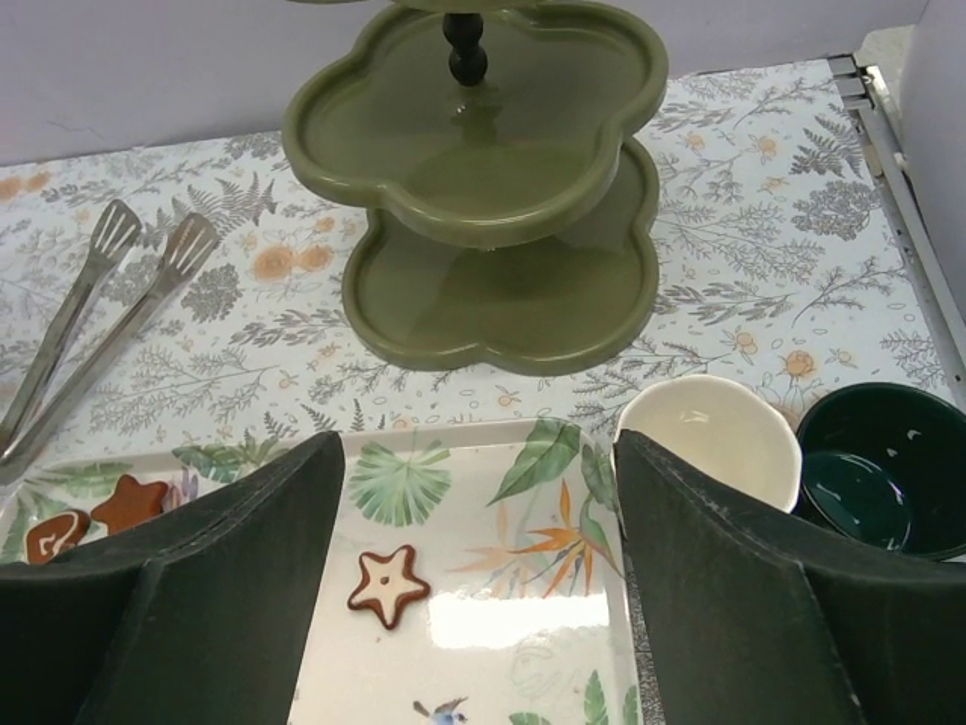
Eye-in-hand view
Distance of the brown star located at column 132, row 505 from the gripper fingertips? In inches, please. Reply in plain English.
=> Approximately 14.5 inches.
